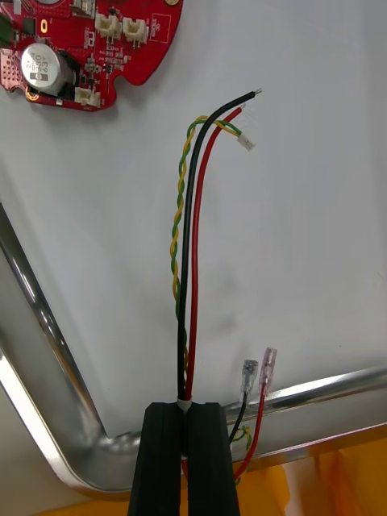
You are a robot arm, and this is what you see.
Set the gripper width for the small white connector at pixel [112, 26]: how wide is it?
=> My estimate is 1.0 centimeters.
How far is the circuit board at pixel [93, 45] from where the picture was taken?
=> Its depth is about 12.7 centimeters.
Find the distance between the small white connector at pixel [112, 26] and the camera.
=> I'd estimate 12.2 centimeters.
